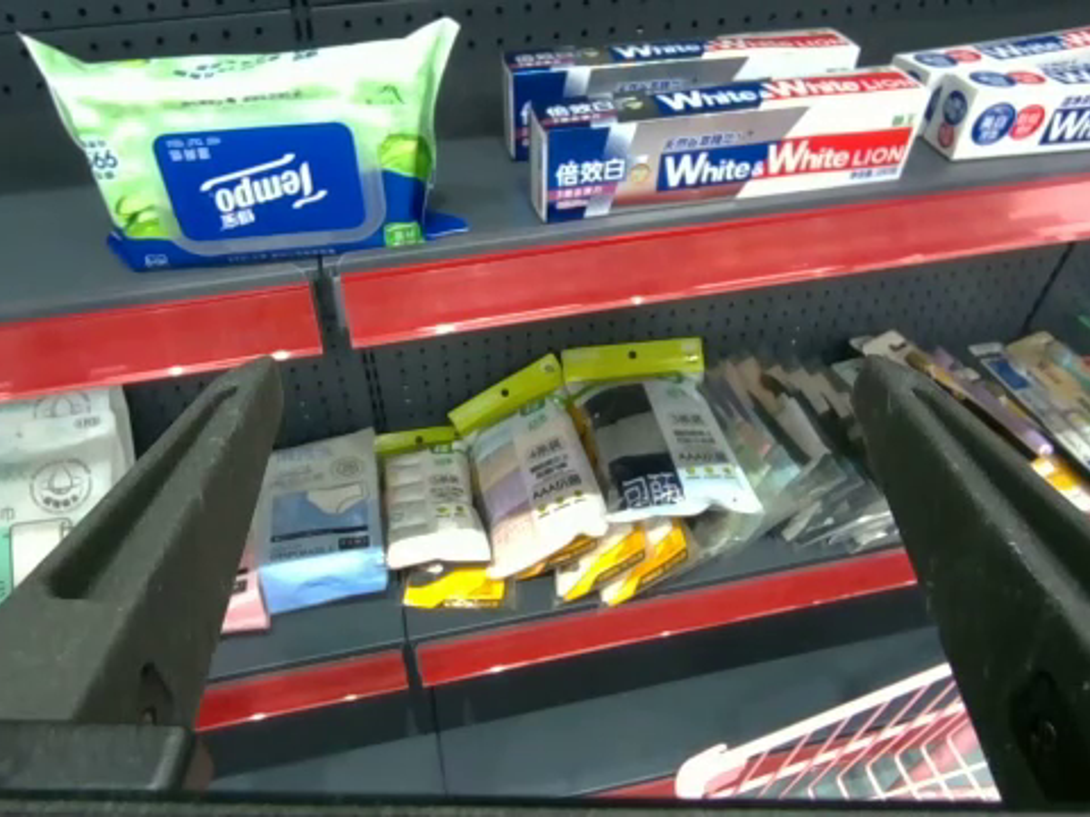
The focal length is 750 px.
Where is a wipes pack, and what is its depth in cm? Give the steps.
Pixel: (248, 148)
Edges: (240, 56), (248, 260)
Apparent span = √((248 - 240)² + (260 - 56)²) = 204 px
Actual span ≈ 10.1 cm
Distance from the camera = focal length × actual span / apparent span = 750 × 10.1 / 204 = 37.1 cm
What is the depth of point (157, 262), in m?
0.41
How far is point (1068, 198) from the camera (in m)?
0.47
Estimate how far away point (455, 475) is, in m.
0.79
